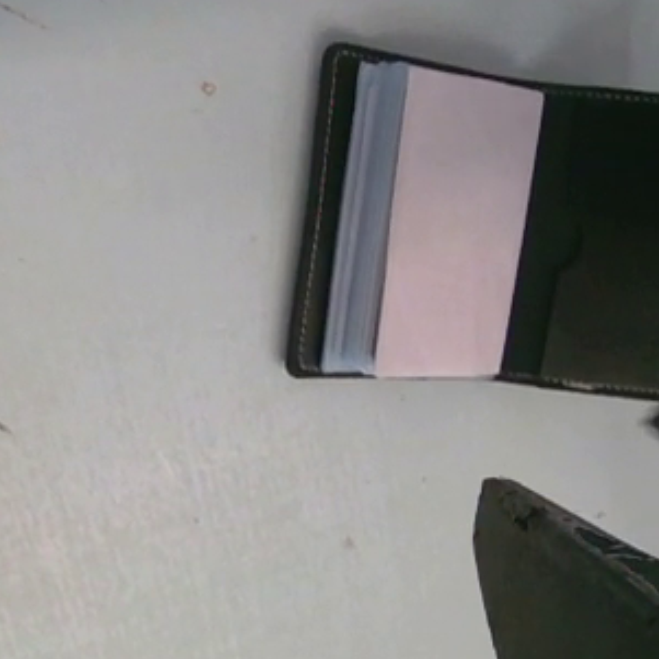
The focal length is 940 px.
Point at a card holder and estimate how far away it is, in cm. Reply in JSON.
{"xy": [638, 250], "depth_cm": 31.3}
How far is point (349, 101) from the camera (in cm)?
29.0
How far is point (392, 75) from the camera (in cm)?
29.0
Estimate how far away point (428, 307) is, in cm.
31.3
